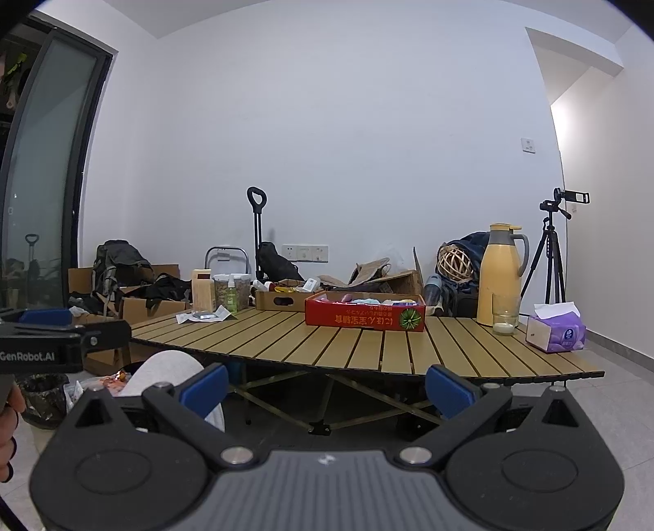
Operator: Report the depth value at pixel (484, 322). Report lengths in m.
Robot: about 0.82 metres
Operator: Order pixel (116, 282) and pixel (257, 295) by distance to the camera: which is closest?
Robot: pixel (257, 295)
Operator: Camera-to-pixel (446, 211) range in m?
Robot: about 1.45 metres
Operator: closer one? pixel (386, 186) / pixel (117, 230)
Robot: pixel (386, 186)
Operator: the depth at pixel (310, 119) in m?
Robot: about 1.52 metres
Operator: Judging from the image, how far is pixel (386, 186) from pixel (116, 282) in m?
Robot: about 1.57 metres
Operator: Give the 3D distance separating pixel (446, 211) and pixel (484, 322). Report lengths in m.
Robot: about 0.82 metres
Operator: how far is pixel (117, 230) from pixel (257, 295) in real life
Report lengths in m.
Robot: about 1.50 metres
